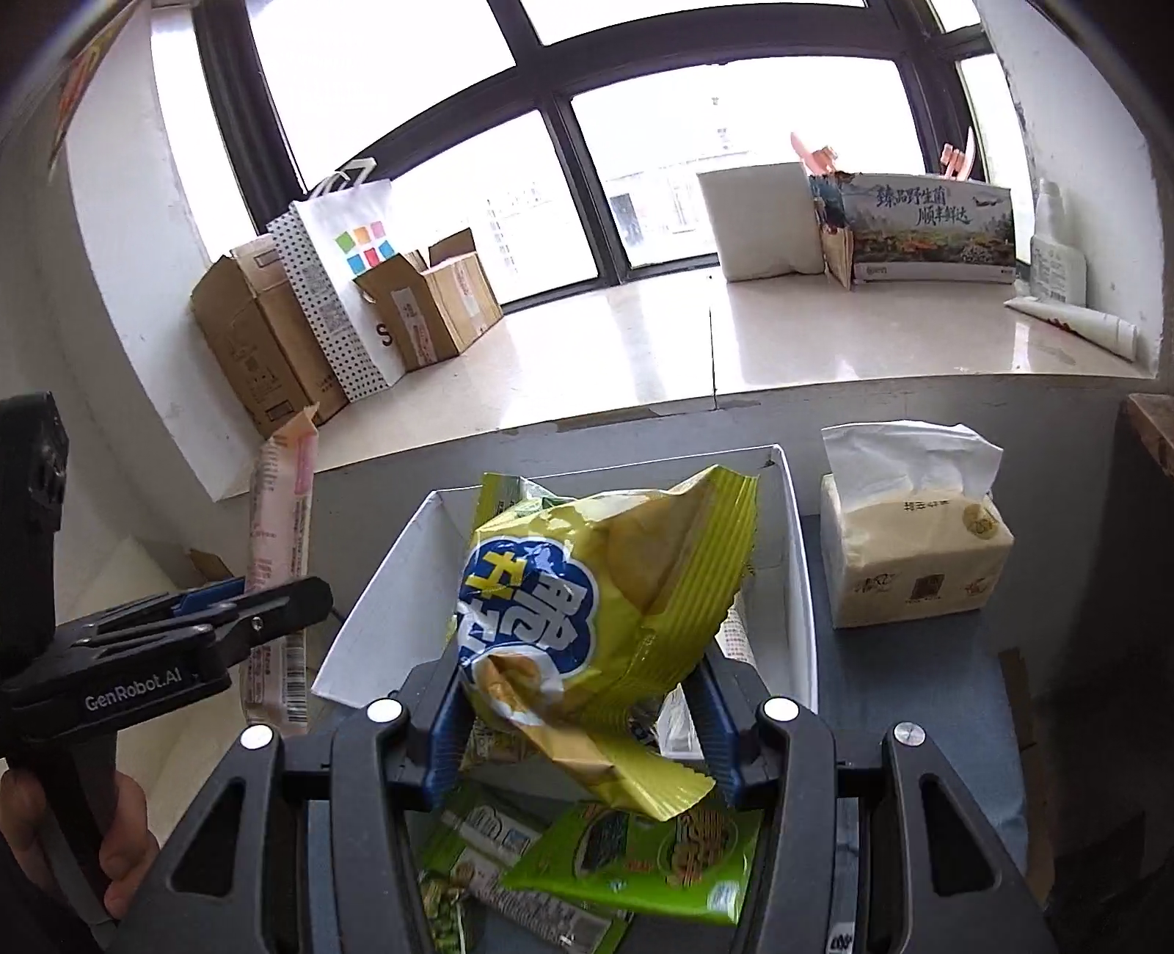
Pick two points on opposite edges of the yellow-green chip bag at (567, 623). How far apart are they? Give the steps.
Real size ≈ 5.5 cm
Opposite edges: (456, 605), (706, 646)
Size in the image = √((706 - 456)² + (646 - 605)²) = 253 px
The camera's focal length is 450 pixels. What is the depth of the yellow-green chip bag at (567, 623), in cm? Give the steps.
Depth = focal length × real size / size in the image = 450 × 5.5 / 253 = 9.8 cm
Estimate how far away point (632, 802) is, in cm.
7.3
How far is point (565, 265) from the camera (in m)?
0.836
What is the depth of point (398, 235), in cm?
76.5
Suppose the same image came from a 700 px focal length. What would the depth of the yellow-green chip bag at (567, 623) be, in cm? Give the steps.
Depth = focal length × real size / size in the image = 700 × 5.5 / 253 = 15.2 cm
